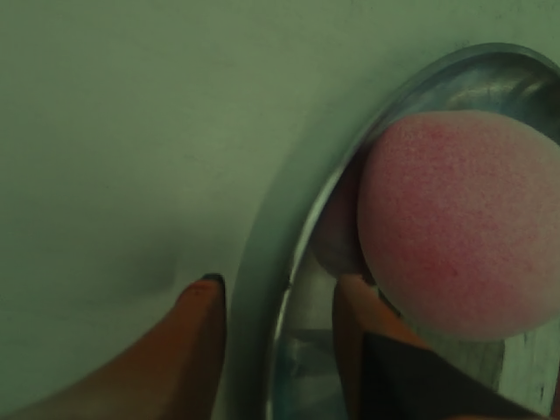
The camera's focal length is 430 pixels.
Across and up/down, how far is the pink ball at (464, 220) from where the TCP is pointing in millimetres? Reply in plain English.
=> Translate 52 millimetres to the right and 19 millimetres up.
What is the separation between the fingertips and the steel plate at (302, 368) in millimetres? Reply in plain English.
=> Distance is 38 millimetres.
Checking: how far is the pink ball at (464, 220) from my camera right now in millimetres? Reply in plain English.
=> That's 126 millimetres.
